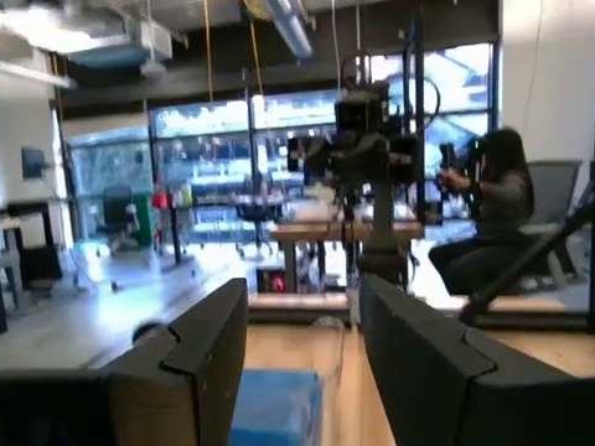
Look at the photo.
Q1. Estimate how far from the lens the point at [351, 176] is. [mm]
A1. 546 mm

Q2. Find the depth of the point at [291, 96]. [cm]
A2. 492.4 cm

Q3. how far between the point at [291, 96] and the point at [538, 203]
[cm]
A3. 303.1 cm

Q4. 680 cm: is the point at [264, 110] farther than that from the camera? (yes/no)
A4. no

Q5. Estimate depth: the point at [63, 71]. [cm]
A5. 505.9 cm

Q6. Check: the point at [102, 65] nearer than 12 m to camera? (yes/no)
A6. yes

